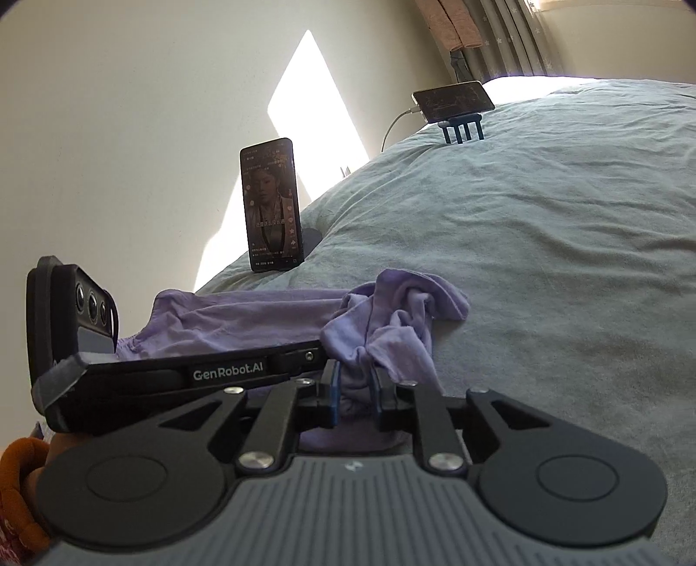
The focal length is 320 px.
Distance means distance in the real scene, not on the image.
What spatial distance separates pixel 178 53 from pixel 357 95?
2.932 feet

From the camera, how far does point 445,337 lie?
0.200m

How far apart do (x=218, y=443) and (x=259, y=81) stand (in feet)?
4.333

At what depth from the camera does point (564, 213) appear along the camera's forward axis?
24.3 cm

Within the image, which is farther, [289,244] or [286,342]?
[289,244]

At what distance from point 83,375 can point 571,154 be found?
528 millimetres

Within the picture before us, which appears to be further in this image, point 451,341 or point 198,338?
point 198,338

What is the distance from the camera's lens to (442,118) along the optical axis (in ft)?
1.763

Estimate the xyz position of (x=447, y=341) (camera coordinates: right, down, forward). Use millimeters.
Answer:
(61, 32, 197)

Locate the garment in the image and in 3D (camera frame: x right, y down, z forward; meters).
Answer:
(244,317), at (-0.103, 0.027, 0.299)

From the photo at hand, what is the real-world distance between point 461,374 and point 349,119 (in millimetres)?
1477

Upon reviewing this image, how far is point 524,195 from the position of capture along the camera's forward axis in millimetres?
293

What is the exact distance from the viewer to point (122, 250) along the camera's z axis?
0.803m

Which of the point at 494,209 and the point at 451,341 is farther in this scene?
the point at 494,209

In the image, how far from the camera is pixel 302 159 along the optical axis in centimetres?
123.1

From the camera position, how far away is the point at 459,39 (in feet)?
4.824

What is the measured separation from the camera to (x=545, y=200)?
0.273 metres

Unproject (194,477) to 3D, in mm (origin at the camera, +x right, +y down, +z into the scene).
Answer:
(-29, 35, 48)
